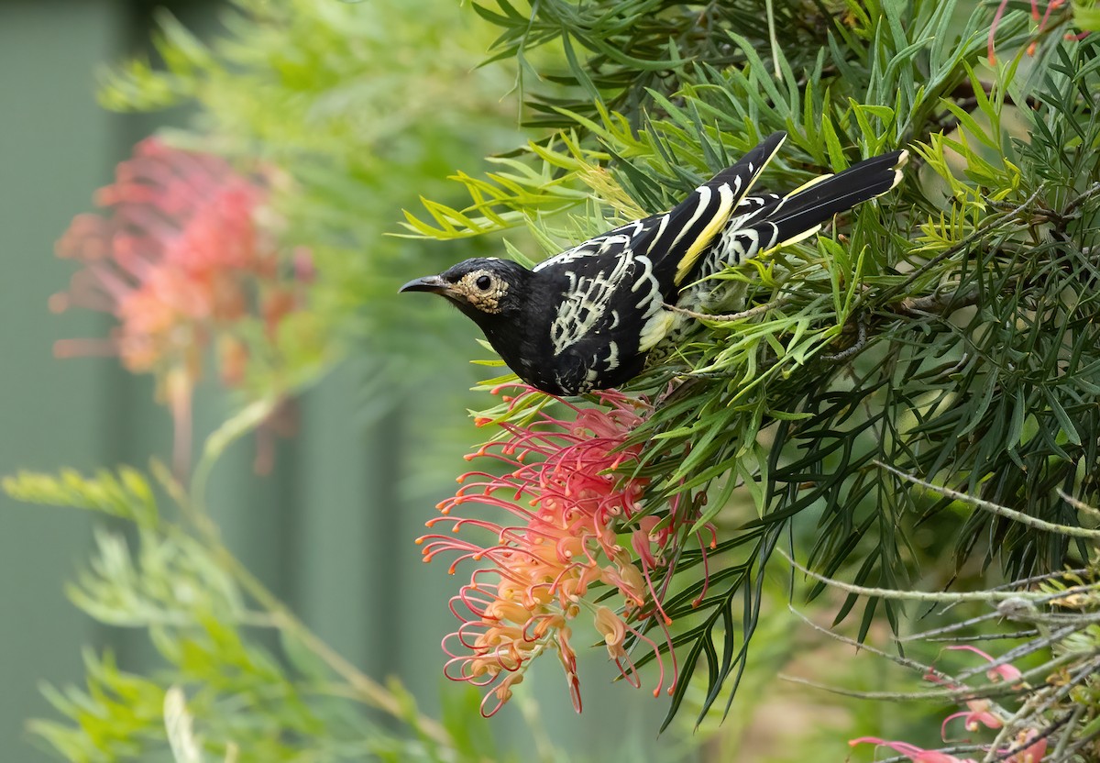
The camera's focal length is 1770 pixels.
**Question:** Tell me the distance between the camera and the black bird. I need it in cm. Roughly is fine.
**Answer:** Approximately 66 cm.

